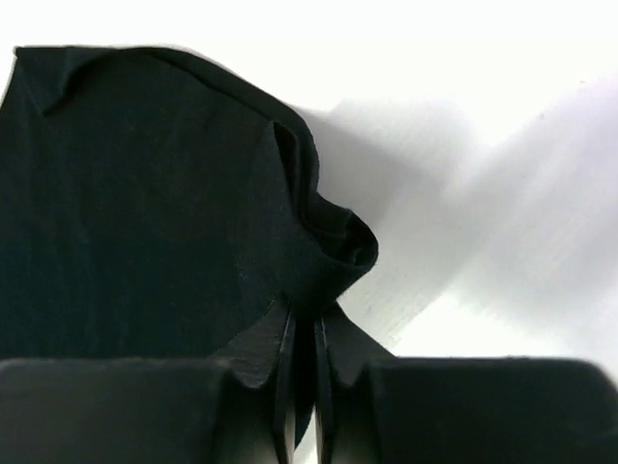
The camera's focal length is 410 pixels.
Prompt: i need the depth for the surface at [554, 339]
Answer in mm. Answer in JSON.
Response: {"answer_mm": 204}

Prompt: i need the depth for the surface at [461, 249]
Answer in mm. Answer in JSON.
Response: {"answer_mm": 214}

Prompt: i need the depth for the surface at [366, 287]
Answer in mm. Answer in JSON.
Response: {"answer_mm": 231}

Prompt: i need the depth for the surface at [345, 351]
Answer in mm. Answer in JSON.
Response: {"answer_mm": 83}

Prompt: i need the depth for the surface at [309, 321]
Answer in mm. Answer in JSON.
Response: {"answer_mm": 114}

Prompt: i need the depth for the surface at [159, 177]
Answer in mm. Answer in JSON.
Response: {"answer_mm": 202}

